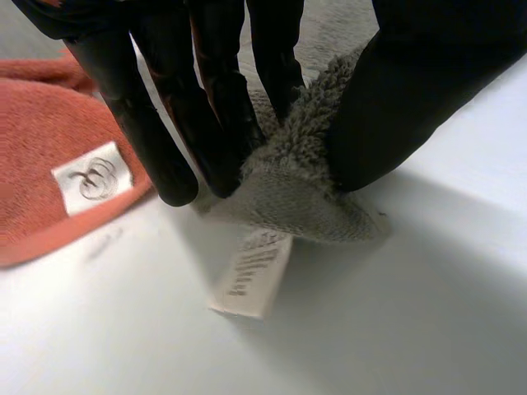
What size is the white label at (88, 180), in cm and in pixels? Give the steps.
Real size ≈ 4.9 cm
Endpoints: (62, 193), (125, 163)
Size in pixels = sqrt((125 - 62)^2 + (193 - 163)^2) = 70 px
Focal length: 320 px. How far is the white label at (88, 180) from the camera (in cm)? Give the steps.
Distance from the camera = focal length * real size / size in pixels = 320 * 4.9 / 70 = 22.4 cm
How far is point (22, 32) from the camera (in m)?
0.571
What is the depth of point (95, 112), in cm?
21.8
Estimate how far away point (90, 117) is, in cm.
21.8
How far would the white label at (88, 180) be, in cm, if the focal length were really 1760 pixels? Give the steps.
Distance from the camera = focal length * real size / size in pixels = 1760 * 4.9 / 70 = 123.2 cm
